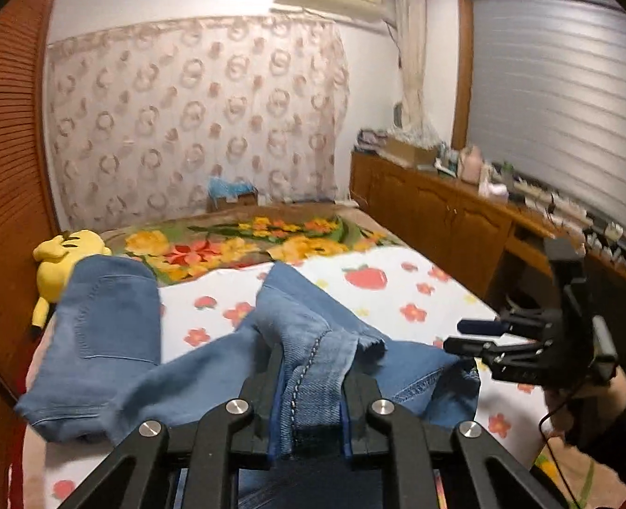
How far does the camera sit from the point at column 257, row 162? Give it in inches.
80.3 inches.
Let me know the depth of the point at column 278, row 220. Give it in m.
1.392 metres.
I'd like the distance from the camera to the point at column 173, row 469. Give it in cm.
5.7 centimetres.
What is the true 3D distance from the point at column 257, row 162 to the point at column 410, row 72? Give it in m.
1.374 metres.
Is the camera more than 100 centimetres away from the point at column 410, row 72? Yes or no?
Yes.
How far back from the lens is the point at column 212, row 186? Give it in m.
1.957 metres.
